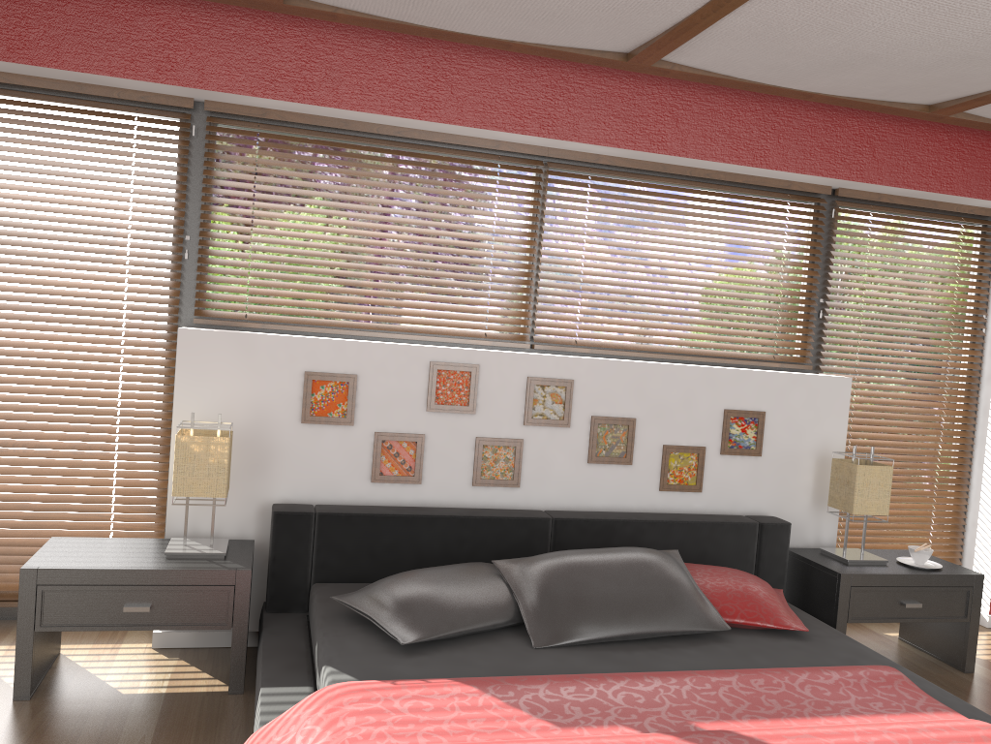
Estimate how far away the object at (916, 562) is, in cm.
369.5
